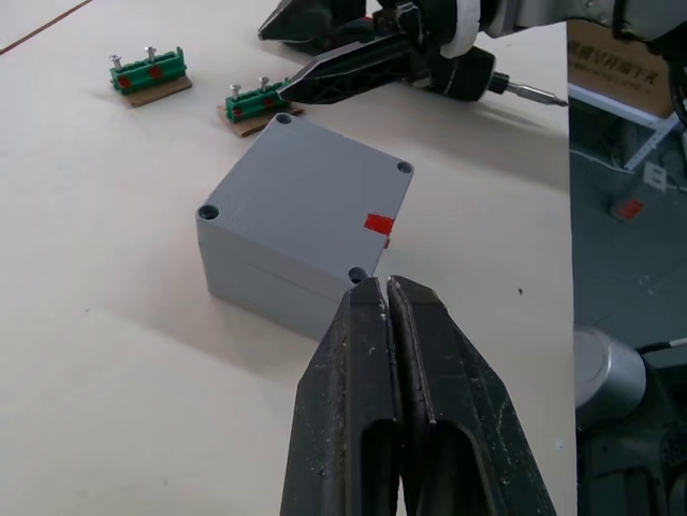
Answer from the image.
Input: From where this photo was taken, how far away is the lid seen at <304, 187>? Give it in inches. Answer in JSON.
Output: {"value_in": 7.0}
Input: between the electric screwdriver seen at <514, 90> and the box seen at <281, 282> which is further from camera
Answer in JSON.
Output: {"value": "electric screwdriver"}
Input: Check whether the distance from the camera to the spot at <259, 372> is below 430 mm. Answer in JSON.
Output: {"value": true}
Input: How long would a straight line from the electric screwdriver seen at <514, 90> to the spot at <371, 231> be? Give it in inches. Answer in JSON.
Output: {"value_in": 9.0}
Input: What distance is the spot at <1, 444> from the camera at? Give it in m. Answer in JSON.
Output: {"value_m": 0.155}
